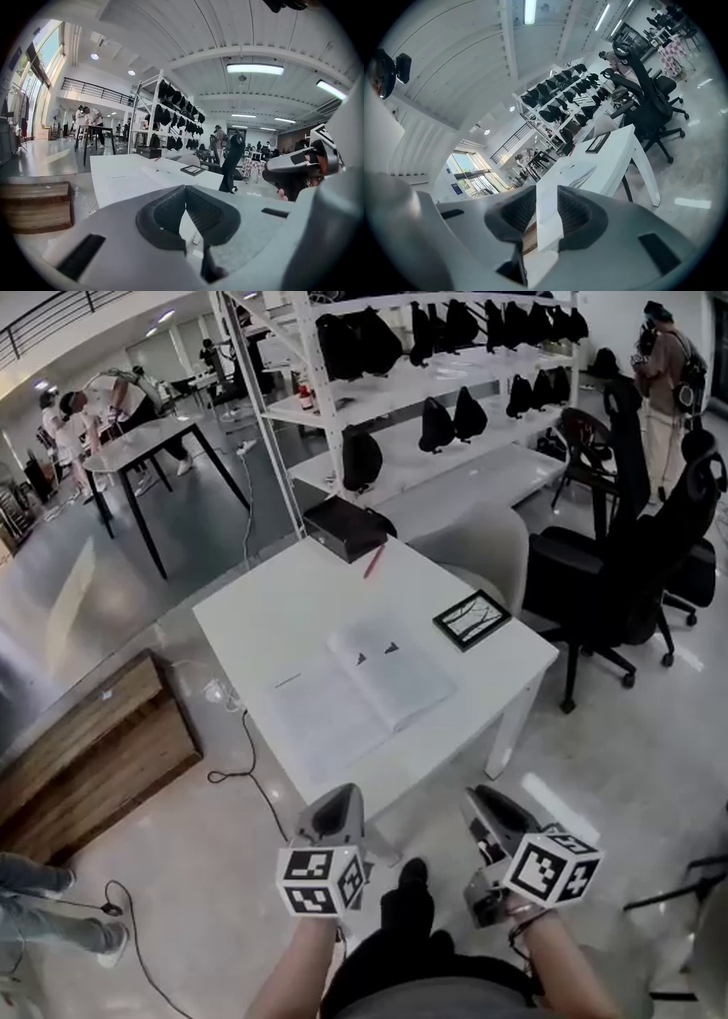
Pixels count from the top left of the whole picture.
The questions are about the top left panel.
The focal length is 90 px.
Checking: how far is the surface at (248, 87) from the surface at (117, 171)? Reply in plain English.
144.0in

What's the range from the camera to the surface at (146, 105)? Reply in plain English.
Looks like 47.6in.

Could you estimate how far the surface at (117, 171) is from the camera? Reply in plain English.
Approximately 13.9in.

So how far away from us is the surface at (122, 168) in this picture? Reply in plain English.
Its depth is about 16.0in.

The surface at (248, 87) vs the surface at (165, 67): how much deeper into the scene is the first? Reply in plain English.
The surface at (248, 87) is farther by 17.0in.

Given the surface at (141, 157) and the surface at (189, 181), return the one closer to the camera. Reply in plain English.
the surface at (189, 181)

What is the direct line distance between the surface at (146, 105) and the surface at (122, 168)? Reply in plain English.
Approximately 44.2in.

